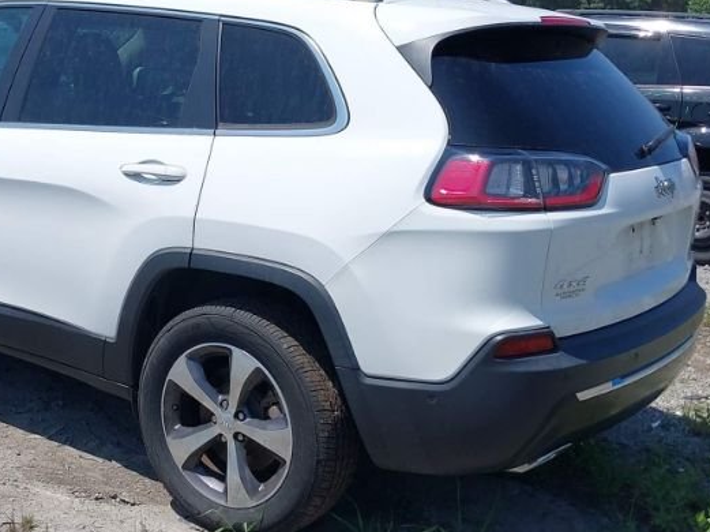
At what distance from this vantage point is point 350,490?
14.2ft

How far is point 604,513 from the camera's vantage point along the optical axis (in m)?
4.35

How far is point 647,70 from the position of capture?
350 inches

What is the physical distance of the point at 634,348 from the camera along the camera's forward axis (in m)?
3.73

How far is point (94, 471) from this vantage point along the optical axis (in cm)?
441

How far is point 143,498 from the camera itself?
4.21 metres

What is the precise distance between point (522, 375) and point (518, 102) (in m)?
0.87

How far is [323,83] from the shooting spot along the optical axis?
371 centimetres

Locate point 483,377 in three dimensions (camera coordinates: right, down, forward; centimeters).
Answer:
(36, 32, 339)

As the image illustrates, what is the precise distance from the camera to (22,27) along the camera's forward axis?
14.8 feet

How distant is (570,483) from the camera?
4.56 metres

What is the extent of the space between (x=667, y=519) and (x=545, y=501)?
0.43 meters

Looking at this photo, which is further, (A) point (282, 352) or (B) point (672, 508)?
(B) point (672, 508)

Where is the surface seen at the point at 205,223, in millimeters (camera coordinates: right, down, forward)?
(-490, -140, 3733)

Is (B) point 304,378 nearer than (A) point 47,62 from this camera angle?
Yes

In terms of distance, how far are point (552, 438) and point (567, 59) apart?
1.34 meters

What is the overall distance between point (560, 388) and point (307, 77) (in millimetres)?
1260

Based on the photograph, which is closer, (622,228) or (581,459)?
(622,228)

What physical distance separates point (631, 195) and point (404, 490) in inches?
55.3

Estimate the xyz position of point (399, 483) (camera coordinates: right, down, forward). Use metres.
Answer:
(0.16, 0.82, 4.45)

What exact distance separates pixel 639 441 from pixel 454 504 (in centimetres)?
110
